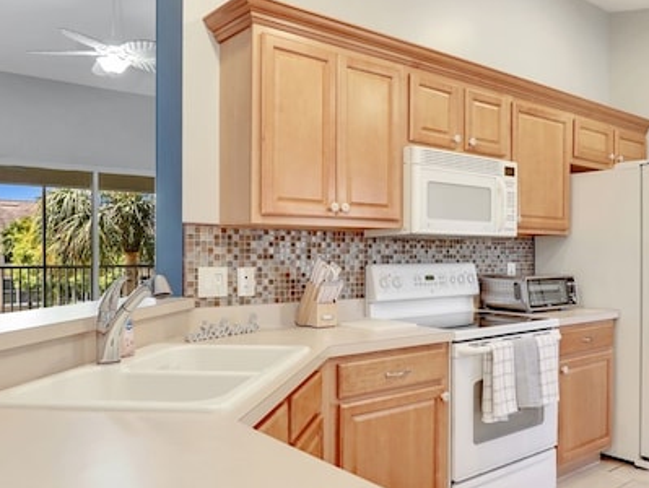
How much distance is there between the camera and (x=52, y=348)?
1583 millimetres

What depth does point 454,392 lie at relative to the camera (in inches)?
98.7

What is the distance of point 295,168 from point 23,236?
5.65 meters

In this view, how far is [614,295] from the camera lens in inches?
137

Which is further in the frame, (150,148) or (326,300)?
(150,148)

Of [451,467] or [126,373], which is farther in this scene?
[451,467]

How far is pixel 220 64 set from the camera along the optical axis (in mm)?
2537

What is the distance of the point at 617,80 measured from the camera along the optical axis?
14.8 feet

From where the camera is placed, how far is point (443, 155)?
2.84 m

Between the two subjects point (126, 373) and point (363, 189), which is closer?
point (126, 373)

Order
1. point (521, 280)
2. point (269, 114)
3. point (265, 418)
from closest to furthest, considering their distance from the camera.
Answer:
point (265, 418) < point (269, 114) < point (521, 280)

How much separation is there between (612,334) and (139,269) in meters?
5.76

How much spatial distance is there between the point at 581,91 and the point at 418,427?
2999 millimetres

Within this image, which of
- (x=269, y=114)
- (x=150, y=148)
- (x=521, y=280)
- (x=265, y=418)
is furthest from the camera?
(x=150, y=148)

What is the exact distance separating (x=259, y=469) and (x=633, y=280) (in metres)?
3.10

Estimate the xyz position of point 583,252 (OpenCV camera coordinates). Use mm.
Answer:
(1577, 61, 3642)

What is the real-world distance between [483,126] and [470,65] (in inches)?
12.2

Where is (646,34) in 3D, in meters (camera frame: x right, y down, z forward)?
(2.28, -1.47, 4.35)

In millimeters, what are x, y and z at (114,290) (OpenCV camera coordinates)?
(-622, 139, 1730)

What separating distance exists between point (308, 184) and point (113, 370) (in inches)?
43.6

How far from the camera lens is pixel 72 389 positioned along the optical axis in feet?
5.01

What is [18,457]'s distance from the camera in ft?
3.15

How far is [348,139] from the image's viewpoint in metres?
2.53
